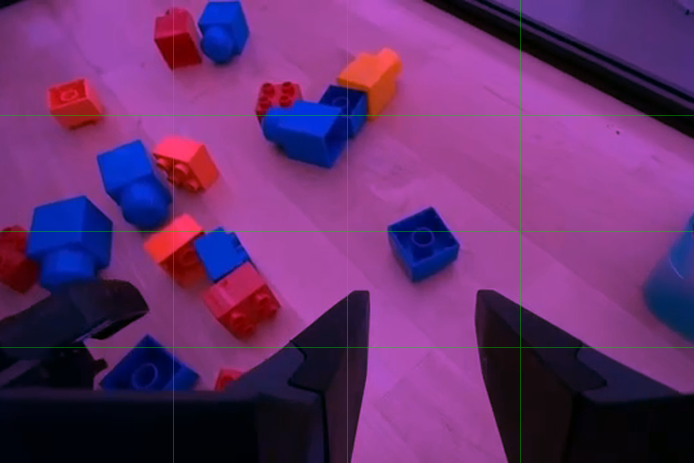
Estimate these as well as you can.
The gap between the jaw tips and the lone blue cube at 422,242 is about 145 mm.
